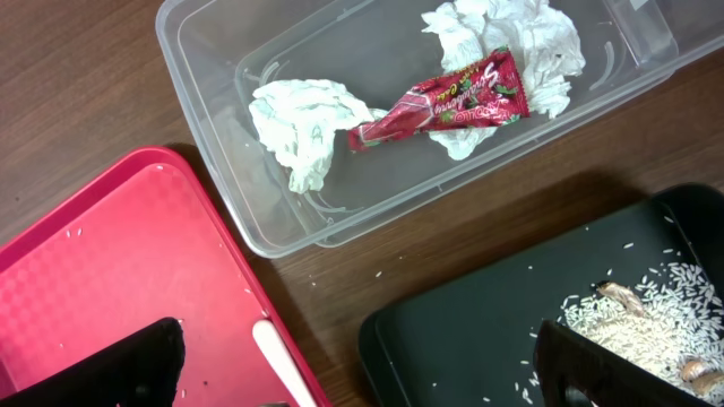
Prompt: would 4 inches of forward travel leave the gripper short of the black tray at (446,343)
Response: yes

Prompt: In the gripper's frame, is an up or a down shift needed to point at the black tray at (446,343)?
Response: To aim directly at the black tray at (446,343), the end effector must shift, in its own frame, down.

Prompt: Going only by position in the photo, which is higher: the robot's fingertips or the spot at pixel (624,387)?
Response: The robot's fingertips are higher in the photo.

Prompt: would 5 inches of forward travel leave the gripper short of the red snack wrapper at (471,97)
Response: yes

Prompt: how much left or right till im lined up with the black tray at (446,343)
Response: Roughly 2.8 inches right for the black tray at (446,343).

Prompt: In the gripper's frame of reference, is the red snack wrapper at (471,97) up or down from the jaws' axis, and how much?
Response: Target offset 1.1 inches up.

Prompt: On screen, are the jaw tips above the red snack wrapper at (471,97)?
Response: No.

